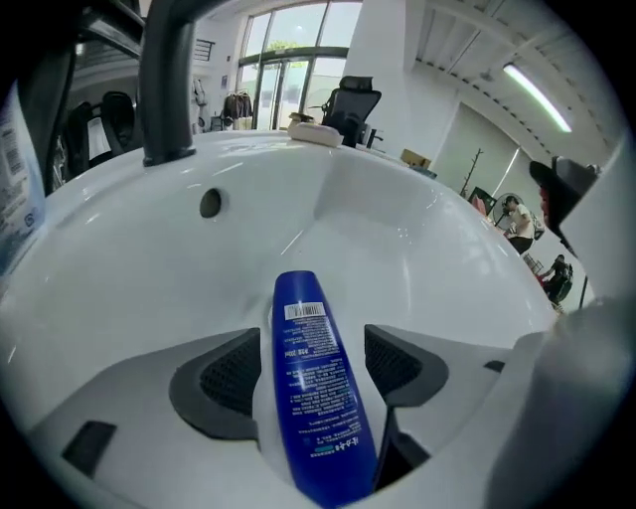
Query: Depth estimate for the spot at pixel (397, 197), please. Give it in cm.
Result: 25.0 cm from the camera.
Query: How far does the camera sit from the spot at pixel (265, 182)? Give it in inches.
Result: Depth: 5.4 in.
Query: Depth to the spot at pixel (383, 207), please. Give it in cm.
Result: About 26.2 cm.
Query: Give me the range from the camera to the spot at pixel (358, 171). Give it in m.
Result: 0.251 m, roughly.
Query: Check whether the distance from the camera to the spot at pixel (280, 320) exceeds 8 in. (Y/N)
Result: N
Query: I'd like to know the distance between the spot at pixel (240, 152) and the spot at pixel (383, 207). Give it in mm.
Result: Approximately 249 mm.
